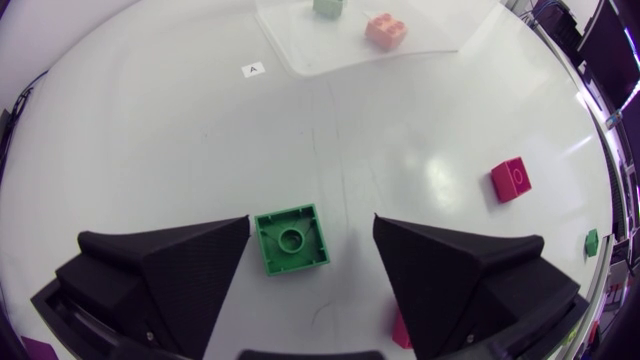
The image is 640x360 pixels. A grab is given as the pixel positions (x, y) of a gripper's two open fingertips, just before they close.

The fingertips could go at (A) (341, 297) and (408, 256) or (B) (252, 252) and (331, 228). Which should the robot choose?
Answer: B

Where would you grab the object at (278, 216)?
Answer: [[244, 251], [337, 231]]

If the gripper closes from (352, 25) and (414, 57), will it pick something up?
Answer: Yes

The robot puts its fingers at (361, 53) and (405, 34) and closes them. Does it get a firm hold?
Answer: Yes

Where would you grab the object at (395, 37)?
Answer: [[364, 27], [403, 55]]

